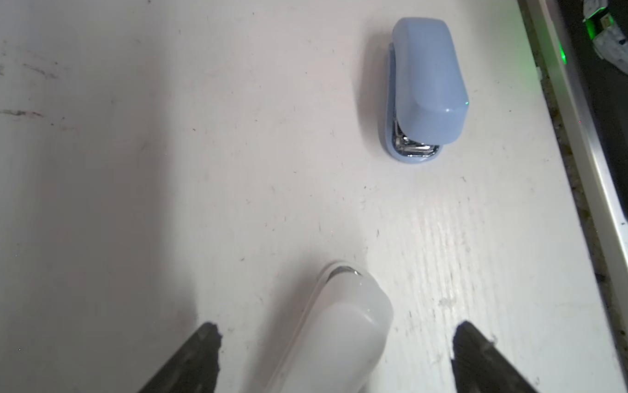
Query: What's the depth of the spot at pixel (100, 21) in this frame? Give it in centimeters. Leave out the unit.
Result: 15.5
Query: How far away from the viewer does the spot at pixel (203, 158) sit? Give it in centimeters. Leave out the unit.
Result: 14.8
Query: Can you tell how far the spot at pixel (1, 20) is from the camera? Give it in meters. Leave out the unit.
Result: 0.155
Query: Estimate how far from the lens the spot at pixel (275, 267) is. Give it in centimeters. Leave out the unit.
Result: 14.3
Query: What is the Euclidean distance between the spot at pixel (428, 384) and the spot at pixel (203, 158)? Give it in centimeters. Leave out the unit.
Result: 13.5
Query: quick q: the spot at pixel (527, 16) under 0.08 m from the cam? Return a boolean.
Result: false
